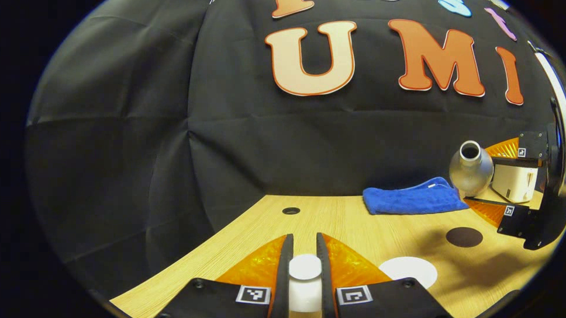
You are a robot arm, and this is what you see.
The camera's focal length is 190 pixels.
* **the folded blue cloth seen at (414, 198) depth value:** 17.4 inches
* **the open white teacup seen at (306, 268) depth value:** 3.6 inches
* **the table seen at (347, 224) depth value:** 17.5 inches
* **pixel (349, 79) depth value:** 20.7 inches
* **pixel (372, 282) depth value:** 2.7 inches
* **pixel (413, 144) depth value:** 20.2 inches
